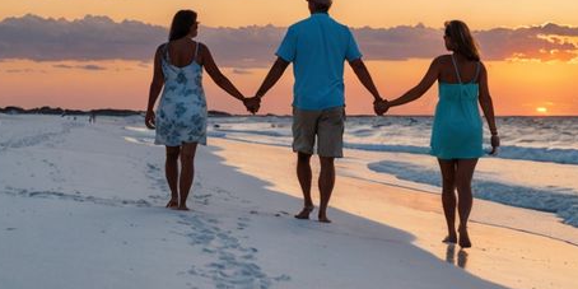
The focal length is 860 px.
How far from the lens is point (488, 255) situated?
8658 millimetres

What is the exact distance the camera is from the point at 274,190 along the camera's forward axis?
1657 centimetres

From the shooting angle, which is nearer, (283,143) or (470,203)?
(470,203)

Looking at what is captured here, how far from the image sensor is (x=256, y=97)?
10358 mm

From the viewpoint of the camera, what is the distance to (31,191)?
10.5 metres

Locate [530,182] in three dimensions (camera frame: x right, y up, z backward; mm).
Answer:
(5590, -891, -19609)

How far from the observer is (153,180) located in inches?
601

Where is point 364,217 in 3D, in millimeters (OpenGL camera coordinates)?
(1045, -992, -11795)

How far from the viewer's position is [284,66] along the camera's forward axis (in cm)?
955

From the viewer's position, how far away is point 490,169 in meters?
24.4

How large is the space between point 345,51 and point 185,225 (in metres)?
2.71

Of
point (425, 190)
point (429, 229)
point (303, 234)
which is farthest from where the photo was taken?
point (425, 190)

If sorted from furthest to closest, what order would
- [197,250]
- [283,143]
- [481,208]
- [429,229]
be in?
[283,143] → [481,208] → [429,229] → [197,250]

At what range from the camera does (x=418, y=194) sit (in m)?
16.9

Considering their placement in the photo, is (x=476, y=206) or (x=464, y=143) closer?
(x=464, y=143)

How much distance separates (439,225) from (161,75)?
4239 millimetres

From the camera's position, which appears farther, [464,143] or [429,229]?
[429,229]

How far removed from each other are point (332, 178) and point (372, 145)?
116ft

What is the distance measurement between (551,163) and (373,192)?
15.0 metres

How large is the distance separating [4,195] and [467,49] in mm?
5266

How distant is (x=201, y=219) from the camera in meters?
8.72

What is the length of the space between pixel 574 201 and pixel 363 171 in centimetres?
934

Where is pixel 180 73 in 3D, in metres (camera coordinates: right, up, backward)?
(-1.17, 0.78, -9.36)
